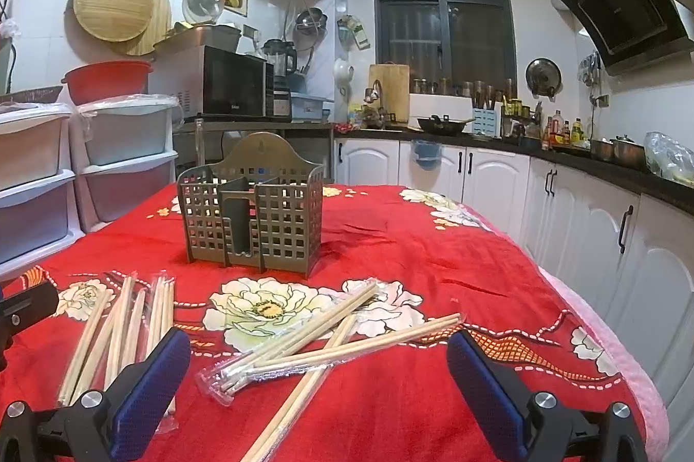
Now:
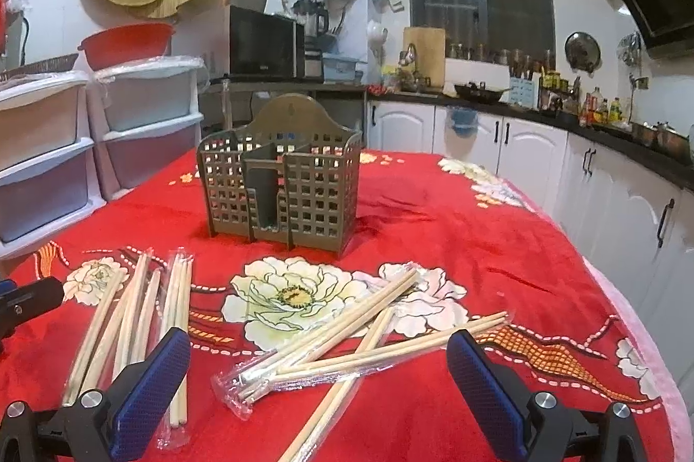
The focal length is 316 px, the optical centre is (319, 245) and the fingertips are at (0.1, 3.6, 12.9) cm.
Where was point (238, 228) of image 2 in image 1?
[214, 255]
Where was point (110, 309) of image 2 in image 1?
[99, 324]
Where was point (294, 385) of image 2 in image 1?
[269, 376]
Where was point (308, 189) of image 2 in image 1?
[277, 216]
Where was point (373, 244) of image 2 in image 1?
[337, 265]
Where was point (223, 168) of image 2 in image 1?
[200, 199]
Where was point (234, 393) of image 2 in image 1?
[217, 386]
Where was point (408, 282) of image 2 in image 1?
[368, 293]
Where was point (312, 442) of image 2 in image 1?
[287, 422]
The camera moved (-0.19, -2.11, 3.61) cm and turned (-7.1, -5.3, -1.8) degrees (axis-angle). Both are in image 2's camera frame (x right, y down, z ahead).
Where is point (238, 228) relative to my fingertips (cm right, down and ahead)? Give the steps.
In image 1: (214, 255)
Lens distortion: small
Corrected for the turn = (214, 255) rotated by (7.1, 5.3, 1.8) degrees = (246, 213)
Shift in y = 213 − 228 = -15 px
Pixels from centre = 213 − 245 = -32 px
Depth = (focal length × move down − pixels from centre × move ahead) ÷ shift = (316 × (-2.11) − (-32) × 3.61) ÷ (-15) = (-666.76 − (-115.52)) ÷ (-15) = -551.24 ÷ (-15) = 36.7 cm
Right of the camera ≈ -9.6 cm
Down from the camera ≈ -2.0 cm
Offset = (right, down, depth) − fingertips = (-9.6, -2.0, 36.7) − (0.1, 3.6, 12.9) = (-9.7, -5.6, 23.8) cm
Between the fingers? no
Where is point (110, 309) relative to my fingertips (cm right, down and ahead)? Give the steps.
In image 1: (99, 324)
Lens distortion: too large to triangulate
Estimated depth ≈ 24.2 cm
Right of the camera ≈ -19.4 cm
Down from the camera ≈ 5.9 cm
Offset = (right, down, depth) − fingertips = (-19.4, 5.9, 24.2) − (0.1, 3.6, 12.9) = (-19.5, 2.3, 11.3) cm
Between the fingers? no
